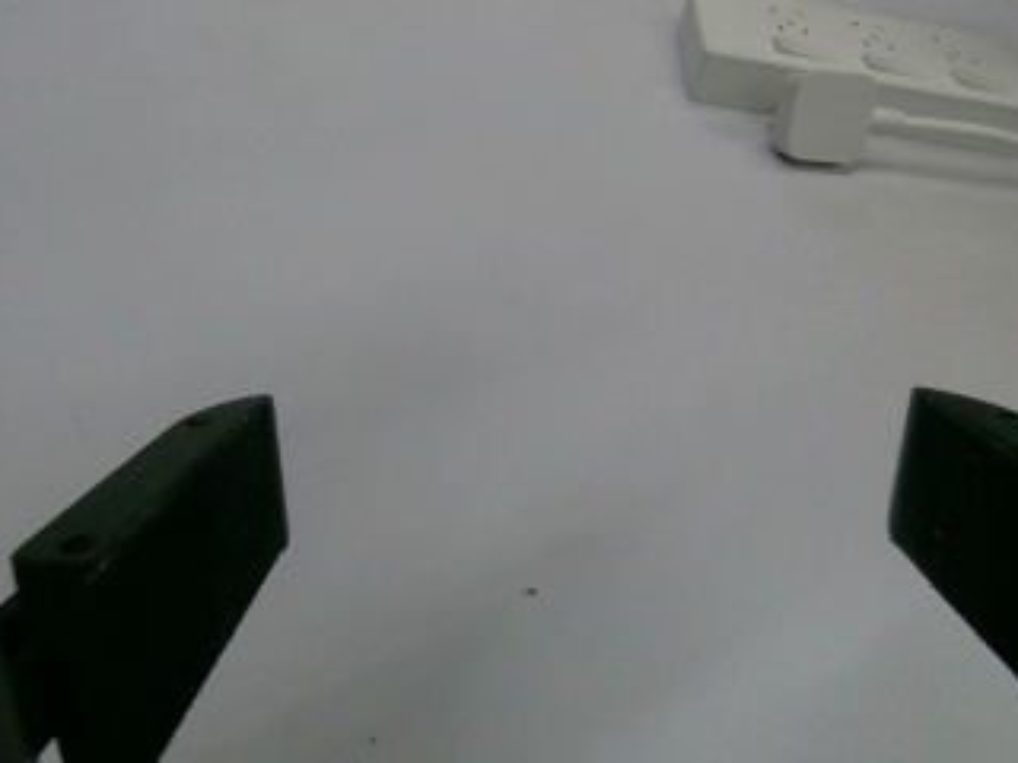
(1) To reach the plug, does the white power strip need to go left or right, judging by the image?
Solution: left
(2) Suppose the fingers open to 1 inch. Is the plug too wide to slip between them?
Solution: yes
